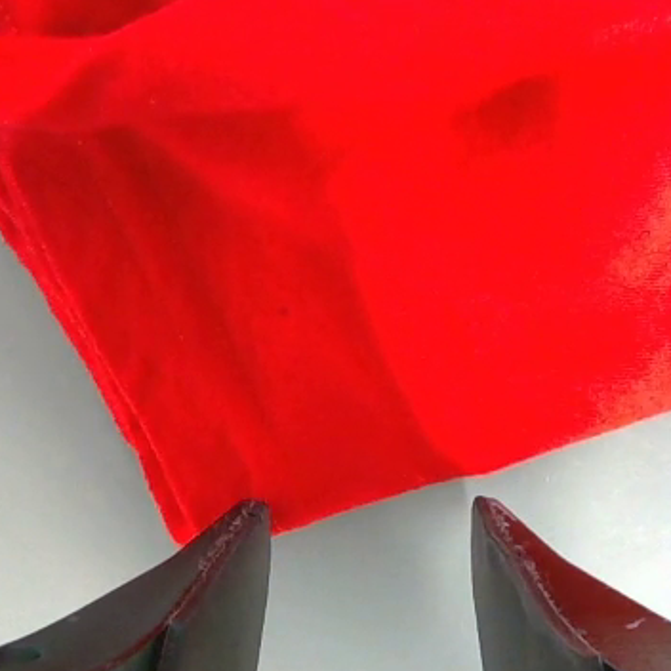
Are my finger tips less than 30 mm off from the red cloth @ (x=372, y=231)? Write 1 for yes and 0 for no.
0
